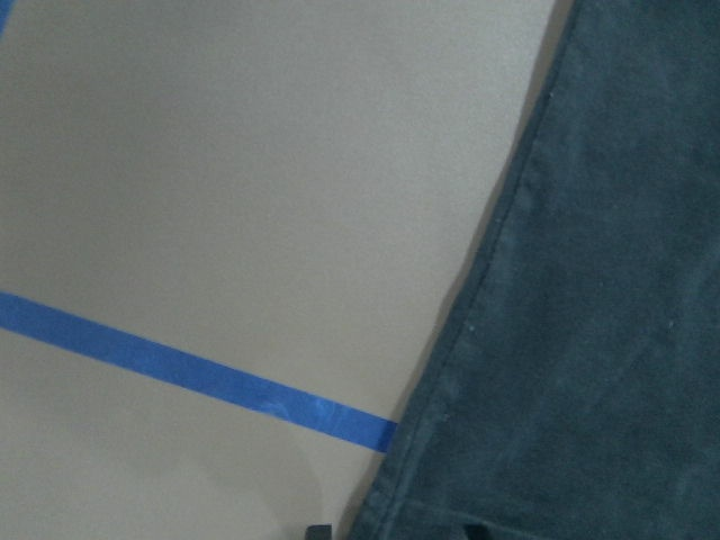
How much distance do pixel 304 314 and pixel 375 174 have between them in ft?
0.18

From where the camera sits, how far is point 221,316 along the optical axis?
17.7 centimetres

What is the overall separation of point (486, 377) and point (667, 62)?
0.14m

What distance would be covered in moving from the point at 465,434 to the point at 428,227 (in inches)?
3.00

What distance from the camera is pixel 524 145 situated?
0.617 ft

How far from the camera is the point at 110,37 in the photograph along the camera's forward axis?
0.552ft

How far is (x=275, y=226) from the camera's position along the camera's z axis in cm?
17.8

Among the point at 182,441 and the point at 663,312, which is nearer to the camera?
the point at 182,441

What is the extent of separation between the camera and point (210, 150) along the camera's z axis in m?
0.17

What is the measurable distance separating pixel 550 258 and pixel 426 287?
50 mm

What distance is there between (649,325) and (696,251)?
0.04 meters

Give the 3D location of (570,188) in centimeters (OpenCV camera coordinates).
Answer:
(7.9, -3.2, 19.6)

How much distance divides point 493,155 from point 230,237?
0.317 ft

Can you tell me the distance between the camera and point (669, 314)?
0.668 ft

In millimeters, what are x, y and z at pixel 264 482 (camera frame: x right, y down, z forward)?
(-33, 72, 181)

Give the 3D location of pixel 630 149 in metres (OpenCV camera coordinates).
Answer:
(0.102, -0.047, 0.198)

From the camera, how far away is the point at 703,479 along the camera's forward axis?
209 mm

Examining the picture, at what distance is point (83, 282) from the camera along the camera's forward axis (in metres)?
0.17

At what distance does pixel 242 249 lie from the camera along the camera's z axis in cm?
17.7

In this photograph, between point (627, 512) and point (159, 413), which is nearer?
point (159, 413)
